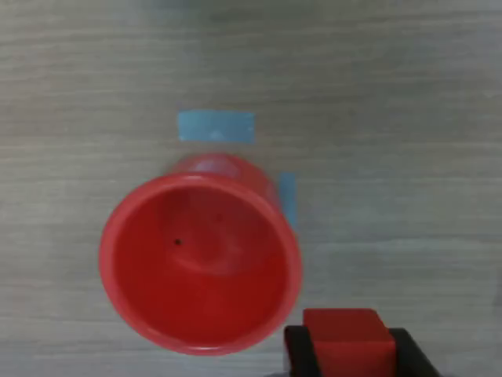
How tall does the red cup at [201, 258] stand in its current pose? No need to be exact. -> 8 centimetres.
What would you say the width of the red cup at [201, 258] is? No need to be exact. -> 9 centimetres.
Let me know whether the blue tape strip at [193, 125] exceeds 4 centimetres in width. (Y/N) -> N.
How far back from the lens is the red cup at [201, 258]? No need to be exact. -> 29 centimetres.
